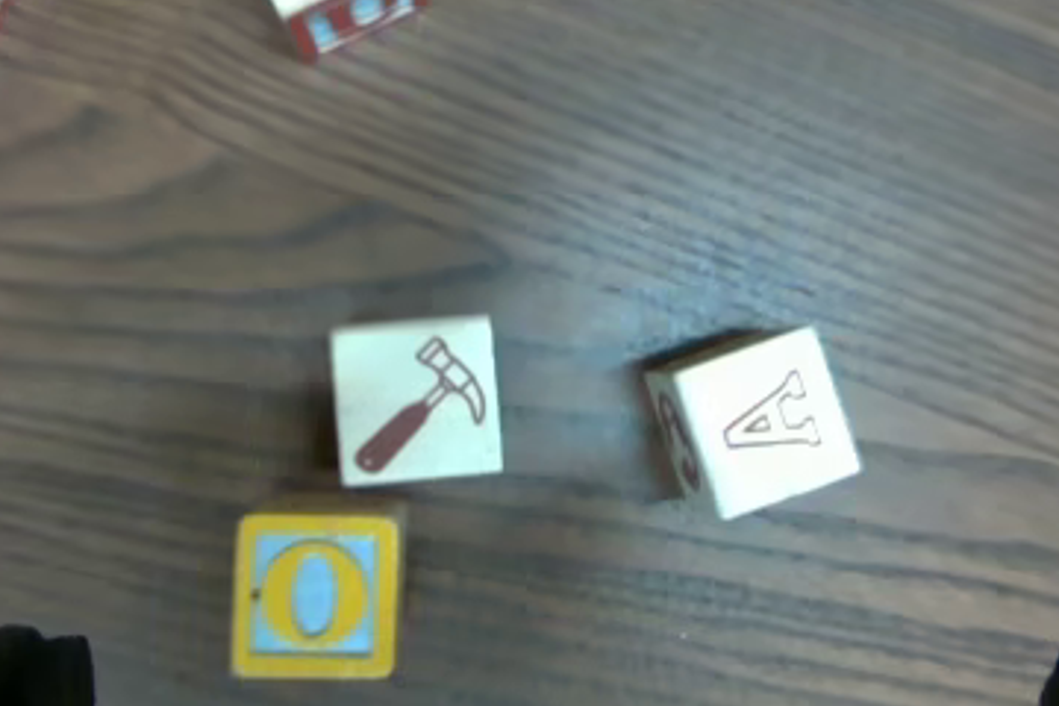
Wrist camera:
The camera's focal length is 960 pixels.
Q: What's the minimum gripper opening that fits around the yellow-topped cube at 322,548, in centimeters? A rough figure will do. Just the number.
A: 3
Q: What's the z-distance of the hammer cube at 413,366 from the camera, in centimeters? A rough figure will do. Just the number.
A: 18
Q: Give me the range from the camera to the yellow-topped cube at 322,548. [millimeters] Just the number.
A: 177
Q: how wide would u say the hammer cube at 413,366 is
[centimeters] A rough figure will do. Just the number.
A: 3
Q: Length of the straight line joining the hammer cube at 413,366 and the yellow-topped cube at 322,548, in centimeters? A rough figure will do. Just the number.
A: 4
